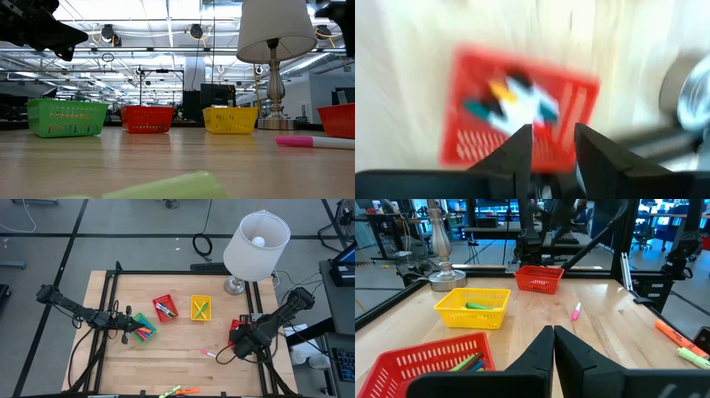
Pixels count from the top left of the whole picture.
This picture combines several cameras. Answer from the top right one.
The nearer to the camera, of the point at (627, 110) and the point at (546, 2), is the point at (546, 2).
The nearer to the camera, of the red basket at (519, 118) and the point at (647, 107), is the red basket at (519, 118).
The nearer to the camera, of the point at (507, 100) and the point at (695, 132), is the point at (507, 100).
The distance between the lens and the point at (574, 10) is 24 centimetres.
The point at (524, 62) appears at a camera distance of 24 centimetres.
The segment joining the point at (695, 132) and the red basket at (519, 118) has a length of 34 centimetres.
